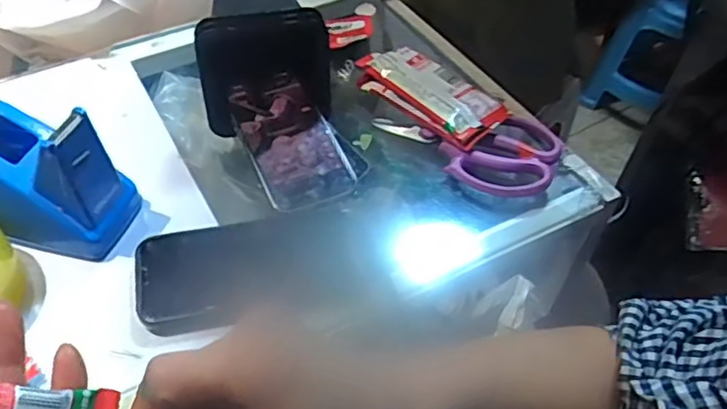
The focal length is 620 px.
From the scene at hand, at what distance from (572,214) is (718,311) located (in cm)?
15.7

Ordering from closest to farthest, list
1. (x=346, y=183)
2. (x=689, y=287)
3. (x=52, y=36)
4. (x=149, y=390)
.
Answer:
(x=149, y=390) < (x=346, y=183) < (x=52, y=36) < (x=689, y=287)

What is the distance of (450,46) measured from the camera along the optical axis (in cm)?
64.7

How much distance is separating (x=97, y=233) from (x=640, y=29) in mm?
1544

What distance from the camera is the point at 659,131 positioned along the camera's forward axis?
37.04 inches

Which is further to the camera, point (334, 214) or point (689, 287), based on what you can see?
point (689, 287)

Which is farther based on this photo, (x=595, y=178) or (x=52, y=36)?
(x=52, y=36)

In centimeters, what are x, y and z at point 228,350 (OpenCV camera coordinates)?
(-5.1, 5.5, 22.8)

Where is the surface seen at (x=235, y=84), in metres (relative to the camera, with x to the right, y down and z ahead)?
(-0.113, -0.105, 0.541)

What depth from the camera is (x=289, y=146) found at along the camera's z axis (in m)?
0.515

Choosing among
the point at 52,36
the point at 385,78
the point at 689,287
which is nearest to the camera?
the point at 385,78

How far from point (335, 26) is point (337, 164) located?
0.213 meters

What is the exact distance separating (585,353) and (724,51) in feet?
2.074

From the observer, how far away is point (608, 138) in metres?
1.751

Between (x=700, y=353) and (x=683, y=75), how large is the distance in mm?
631

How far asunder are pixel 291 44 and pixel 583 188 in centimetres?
26.7

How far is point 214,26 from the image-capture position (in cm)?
48.3

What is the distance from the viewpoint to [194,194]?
0.516m

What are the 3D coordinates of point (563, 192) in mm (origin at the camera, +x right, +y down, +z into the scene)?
(162, -9, 519)

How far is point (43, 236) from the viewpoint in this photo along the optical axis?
1.460 ft

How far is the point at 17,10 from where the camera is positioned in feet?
2.444

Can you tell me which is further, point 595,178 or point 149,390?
point 595,178

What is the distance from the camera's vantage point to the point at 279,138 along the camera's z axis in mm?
519
